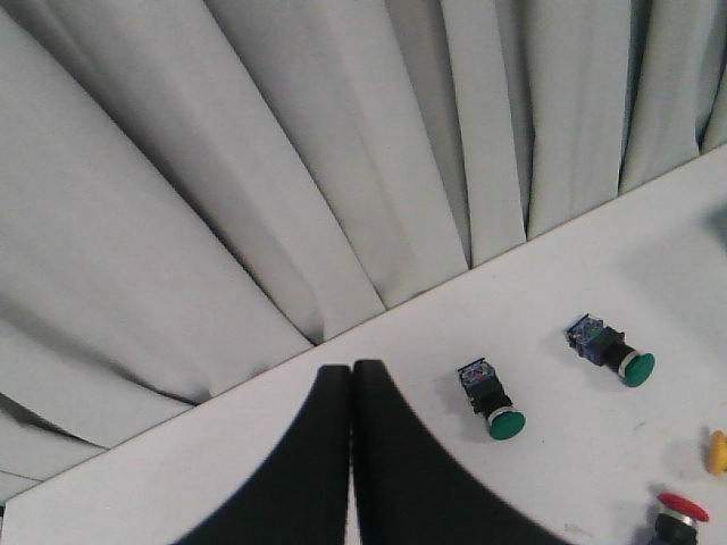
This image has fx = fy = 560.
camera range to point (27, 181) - 40.4 cm
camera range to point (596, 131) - 59.5 cm
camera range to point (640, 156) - 66.7 cm
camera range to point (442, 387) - 60.5 cm
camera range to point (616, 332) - 56.6 cm
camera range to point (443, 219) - 60.7 cm
